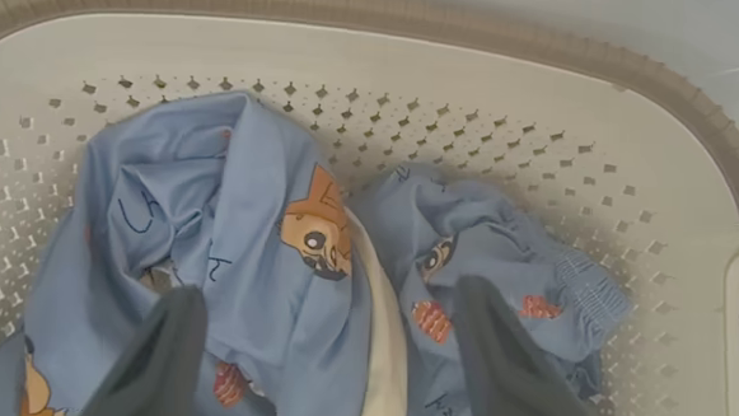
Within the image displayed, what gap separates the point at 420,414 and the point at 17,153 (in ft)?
0.563

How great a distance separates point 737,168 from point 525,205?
0.088 m

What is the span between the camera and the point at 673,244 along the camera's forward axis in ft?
0.770

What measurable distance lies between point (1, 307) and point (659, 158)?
0.777 feet

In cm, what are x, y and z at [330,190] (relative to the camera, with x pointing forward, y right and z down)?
(24.2, -1.6, -0.6)

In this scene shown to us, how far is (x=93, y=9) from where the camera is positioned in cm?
18.4

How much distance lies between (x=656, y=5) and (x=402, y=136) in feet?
0.339

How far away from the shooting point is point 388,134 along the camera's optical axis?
0.841 ft

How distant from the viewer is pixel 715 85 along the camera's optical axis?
0.263 meters

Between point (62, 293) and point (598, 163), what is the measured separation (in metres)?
0.203

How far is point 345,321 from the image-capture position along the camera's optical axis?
0.223 m

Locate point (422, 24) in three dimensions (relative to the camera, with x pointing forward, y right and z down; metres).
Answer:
(0.202, 0.017, -0.059)

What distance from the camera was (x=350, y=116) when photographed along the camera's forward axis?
0.246 metres

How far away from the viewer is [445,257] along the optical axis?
0.246 metres

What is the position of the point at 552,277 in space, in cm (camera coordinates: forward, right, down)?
(24.0, 6.8, 2.7)

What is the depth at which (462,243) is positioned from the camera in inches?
9.76

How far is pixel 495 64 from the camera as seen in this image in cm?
21.3

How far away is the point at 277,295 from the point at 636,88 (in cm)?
14.2
